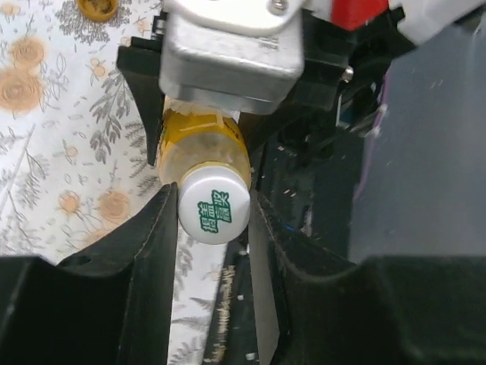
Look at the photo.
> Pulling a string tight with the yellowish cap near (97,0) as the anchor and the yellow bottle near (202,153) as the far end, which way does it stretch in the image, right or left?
right
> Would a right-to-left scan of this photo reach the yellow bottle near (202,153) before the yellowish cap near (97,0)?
yes
